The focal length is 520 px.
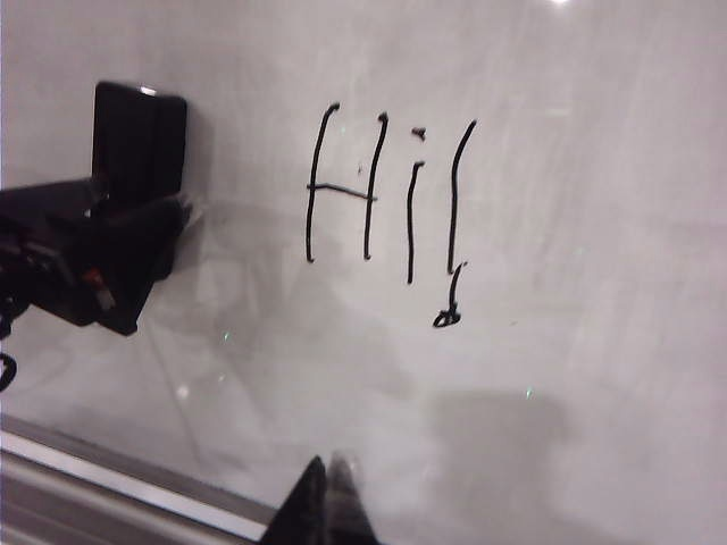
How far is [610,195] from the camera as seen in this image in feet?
0.879

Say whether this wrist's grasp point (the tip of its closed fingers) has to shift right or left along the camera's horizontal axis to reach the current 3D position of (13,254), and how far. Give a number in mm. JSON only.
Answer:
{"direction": "left", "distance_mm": 151}

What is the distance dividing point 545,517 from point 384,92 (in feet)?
0.915

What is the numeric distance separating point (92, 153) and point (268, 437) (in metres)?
0.227

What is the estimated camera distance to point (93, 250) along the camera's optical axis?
0.226 meters

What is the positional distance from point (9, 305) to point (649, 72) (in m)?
0.319

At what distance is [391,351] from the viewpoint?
33.1 centimetres

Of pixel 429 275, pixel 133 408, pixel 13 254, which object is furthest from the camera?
pixel 133 408

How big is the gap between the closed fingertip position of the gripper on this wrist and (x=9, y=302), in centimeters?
21.2

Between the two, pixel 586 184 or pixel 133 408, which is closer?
pixel 586 184

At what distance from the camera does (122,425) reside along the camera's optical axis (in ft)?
1.395

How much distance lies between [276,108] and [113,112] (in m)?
0.099

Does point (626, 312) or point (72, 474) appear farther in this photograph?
point (72, 474)

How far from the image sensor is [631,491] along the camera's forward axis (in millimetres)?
307

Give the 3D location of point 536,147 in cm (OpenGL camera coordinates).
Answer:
(8.8, 6.5, -27.2)

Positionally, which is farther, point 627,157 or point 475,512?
point 475,512

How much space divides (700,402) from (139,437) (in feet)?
1.310

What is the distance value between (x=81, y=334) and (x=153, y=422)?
0.297 ft

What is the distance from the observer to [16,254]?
0.760ft

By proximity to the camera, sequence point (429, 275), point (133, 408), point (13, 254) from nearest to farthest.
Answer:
point (13, 254), point (429, 275), point (133, 408)

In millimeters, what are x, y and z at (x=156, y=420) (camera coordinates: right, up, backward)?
(-170, -119, -412)

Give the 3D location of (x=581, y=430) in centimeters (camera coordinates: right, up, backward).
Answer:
(12.5, -9.5, -30.7)

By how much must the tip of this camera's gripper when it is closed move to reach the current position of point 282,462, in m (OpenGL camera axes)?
(-0.056, -0.105, -0.288)

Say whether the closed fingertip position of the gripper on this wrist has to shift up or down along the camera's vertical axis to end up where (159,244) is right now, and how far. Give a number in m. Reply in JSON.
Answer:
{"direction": "up", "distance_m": 0.051}

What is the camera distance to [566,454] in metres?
0.314

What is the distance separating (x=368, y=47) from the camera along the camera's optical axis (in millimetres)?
284

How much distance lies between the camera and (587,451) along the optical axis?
30.9 cm
